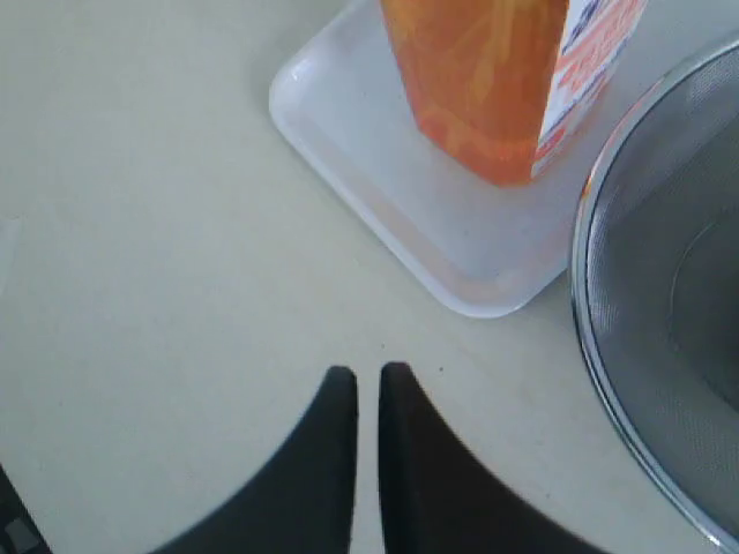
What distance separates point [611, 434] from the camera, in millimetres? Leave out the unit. 263
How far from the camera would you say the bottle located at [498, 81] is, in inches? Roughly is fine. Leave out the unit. 7
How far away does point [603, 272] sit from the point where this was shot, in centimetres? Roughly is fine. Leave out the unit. 23
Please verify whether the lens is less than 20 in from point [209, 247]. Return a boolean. True
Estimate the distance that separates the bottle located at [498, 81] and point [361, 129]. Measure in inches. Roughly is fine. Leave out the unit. 6
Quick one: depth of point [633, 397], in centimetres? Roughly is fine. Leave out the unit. 22
